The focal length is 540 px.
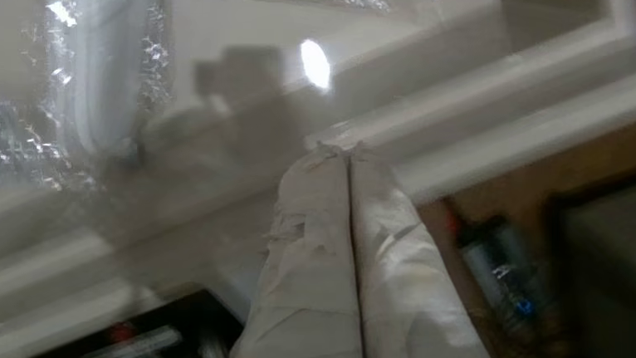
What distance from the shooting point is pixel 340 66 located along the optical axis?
0.454 meters

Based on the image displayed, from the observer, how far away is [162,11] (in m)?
0.420

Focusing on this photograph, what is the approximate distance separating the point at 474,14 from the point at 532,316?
2.476 feet

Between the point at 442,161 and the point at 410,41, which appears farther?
the point at 410,41

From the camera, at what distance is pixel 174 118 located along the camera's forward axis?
451 millimetres

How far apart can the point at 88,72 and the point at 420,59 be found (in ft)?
0.764

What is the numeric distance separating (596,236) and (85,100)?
0.769 m

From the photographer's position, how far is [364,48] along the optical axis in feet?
1.481

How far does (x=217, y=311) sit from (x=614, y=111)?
0.538m

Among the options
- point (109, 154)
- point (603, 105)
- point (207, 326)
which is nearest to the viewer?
point (603, 105)

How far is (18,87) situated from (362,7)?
0.286m

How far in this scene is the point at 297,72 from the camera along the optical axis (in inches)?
17.74

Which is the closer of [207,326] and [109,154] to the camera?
[109,154]

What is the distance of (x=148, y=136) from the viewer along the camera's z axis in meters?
0.442

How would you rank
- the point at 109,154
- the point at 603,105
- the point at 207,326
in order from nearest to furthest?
the point at 603,105, the point at 109,154, the point at 207,326

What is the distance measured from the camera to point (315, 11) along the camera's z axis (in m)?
0.435

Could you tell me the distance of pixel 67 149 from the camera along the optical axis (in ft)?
1.295

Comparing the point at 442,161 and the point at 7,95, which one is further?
the point at 7,95

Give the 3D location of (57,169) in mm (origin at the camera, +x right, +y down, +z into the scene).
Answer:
(-201, -7, 404)

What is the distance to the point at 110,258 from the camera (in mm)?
312

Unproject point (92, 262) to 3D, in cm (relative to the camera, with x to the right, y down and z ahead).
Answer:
(-13.6, 5.0, 31.4)

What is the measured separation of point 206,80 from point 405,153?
21.1 centimetres

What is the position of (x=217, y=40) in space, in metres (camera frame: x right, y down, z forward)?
(-0.082, -0.112, 0.434)
